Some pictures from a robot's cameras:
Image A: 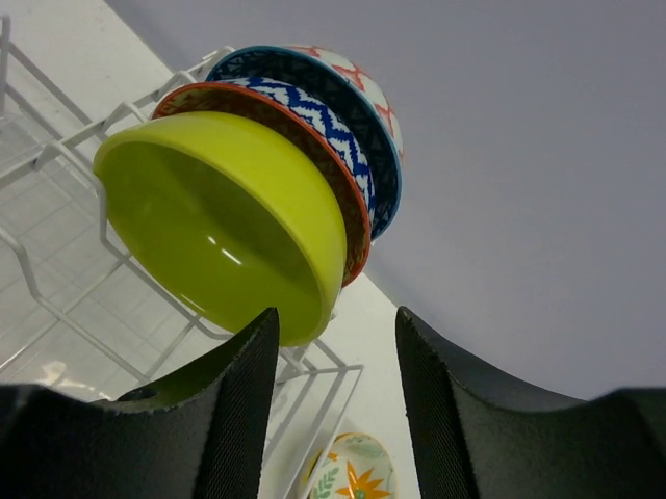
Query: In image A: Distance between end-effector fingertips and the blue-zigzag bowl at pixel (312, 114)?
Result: The blue-zigzag bowl at pixel (312, 114) is 0.073 meters away.
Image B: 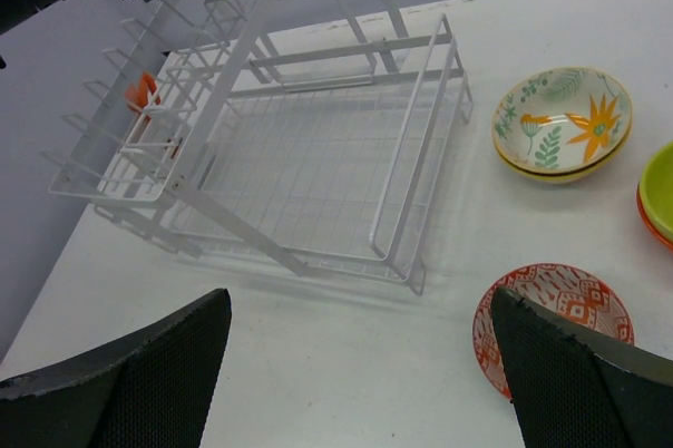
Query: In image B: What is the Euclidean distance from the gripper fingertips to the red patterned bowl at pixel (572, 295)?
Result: My estimate: 0.288 meters.
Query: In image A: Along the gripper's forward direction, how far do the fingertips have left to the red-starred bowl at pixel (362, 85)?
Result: 0.089 meters more.
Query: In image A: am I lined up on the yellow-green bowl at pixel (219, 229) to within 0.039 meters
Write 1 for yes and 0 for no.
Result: 0
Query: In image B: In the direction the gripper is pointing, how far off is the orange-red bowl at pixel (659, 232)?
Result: Looks like 0.134 meters.
